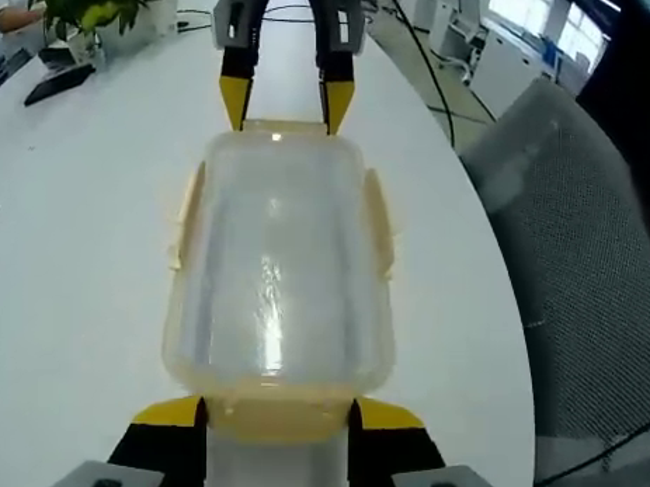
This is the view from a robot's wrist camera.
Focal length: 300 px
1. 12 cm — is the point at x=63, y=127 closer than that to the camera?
no
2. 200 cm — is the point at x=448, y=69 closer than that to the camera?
no
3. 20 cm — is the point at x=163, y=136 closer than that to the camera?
no
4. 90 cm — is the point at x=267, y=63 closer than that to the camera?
yes
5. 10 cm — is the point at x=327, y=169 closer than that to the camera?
no
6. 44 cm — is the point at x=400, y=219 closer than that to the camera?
yes
